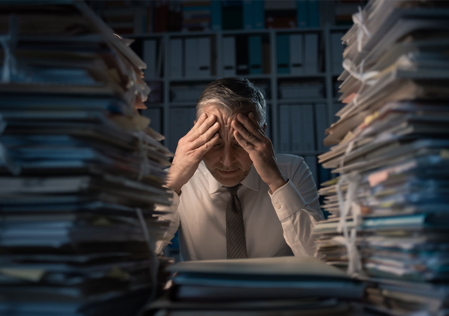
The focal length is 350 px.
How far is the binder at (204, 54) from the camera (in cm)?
320.7
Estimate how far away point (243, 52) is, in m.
3.21
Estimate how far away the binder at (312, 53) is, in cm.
315.0
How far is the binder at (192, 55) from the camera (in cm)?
322.5
